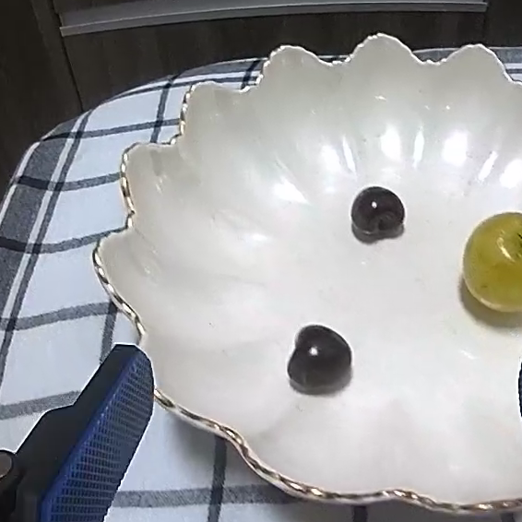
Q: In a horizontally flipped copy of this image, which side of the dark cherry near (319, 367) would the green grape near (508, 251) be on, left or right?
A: left
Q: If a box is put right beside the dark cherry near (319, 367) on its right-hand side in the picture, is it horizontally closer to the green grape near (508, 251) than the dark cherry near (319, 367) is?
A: yes
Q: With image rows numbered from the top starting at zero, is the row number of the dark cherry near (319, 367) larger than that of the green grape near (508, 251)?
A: yes
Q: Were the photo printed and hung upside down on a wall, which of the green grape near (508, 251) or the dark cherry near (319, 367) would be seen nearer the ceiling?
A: the dark cherry
